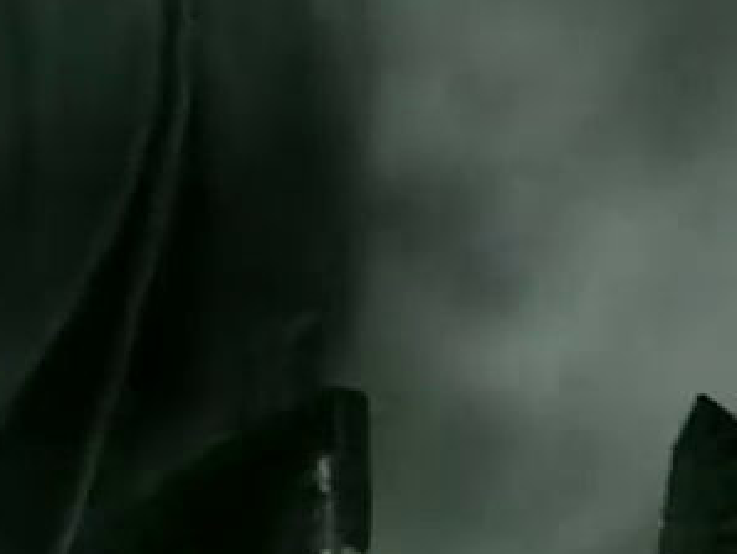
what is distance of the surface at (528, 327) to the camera roughly 144 mm
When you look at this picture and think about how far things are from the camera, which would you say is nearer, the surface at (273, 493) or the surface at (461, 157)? the surface at (273, 493)
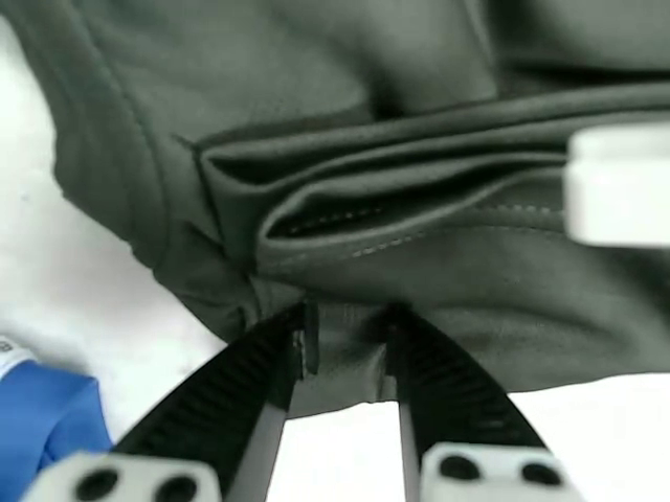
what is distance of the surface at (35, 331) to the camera roughly 140 mm
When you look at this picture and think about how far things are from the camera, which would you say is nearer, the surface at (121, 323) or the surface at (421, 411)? the surface at (421, 411)
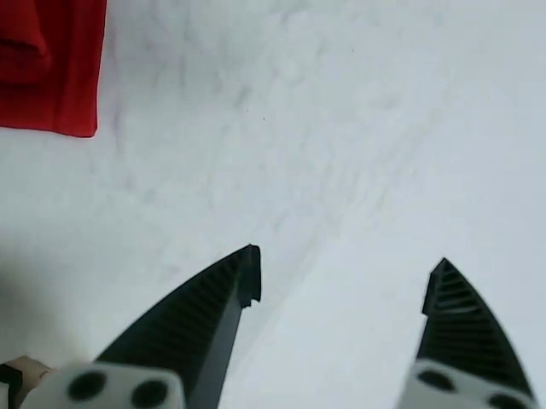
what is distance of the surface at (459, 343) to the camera roughly 88 mm
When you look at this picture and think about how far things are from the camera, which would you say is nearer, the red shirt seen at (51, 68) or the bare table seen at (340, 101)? the red shirt
